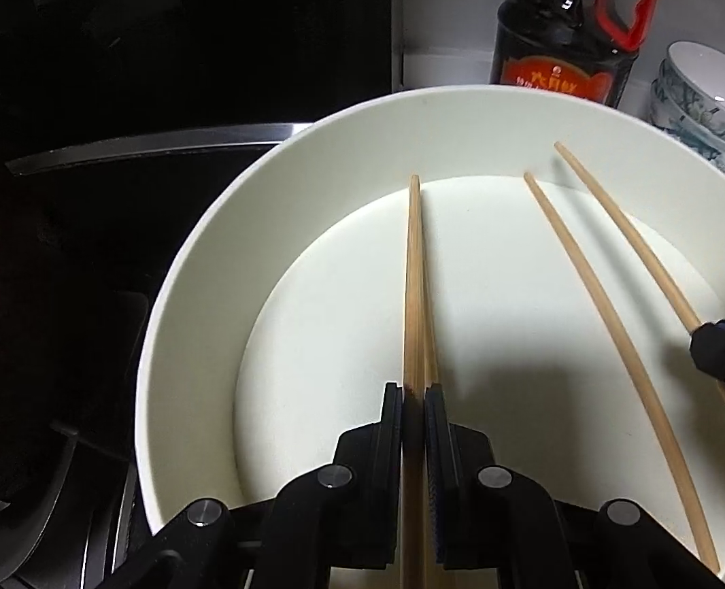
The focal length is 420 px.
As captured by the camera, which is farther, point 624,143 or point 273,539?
point 624,143

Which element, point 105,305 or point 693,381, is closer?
point 693,381

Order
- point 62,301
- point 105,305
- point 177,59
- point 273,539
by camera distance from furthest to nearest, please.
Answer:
point 177,59, point 105,305, point 62,301, point 273,539

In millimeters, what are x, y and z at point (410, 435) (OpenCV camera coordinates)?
(14, 42, 120)

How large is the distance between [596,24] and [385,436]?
10.05 inches

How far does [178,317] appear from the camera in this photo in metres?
0.137

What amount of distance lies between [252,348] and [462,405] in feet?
0.309

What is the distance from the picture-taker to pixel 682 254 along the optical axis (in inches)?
7.57

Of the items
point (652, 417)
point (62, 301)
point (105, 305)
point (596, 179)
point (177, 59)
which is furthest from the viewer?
point (177, 59)

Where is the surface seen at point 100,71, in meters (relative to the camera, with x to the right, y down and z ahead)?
(-0.233, -0.188, 0.271)

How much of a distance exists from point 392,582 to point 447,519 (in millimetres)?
83

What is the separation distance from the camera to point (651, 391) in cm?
15.3

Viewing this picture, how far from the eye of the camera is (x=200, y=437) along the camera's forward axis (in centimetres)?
13.8

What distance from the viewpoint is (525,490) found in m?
0.071

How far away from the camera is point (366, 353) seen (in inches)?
7.03

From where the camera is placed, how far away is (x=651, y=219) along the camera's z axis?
0.201 m

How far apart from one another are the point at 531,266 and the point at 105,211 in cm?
31.3

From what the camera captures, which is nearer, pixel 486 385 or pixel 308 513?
pixel 308 513

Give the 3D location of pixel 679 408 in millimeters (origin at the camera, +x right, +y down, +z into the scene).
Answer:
(145, 54, 148)

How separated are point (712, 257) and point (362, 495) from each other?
0.227m

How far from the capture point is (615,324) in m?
0.172

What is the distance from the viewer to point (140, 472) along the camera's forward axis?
10.0cm

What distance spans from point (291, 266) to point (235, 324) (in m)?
0.045
